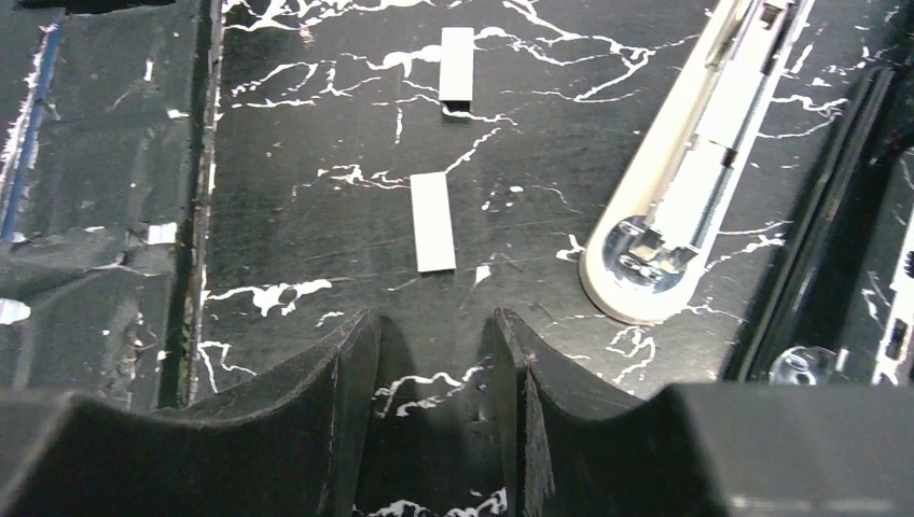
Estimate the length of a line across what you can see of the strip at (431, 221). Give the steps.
Real span ≈ 1.2 cm
Edge pixels: (414, 223), (451, 220)
Span in pixels = √((451 - 414)² + (223 - 220)²) = 37 px
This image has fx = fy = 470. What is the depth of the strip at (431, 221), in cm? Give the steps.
Depth = focal length × real span / span in pixels = 470 × 1.2 / 37 = 15.2 cm
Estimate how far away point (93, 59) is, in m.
0.20
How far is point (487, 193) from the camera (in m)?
0.17
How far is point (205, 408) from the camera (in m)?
0.07
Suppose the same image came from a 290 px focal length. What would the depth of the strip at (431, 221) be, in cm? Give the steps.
Depth = focal length × real span / span in pixels = 290 × 1.2 / 37 = 9.4 cm
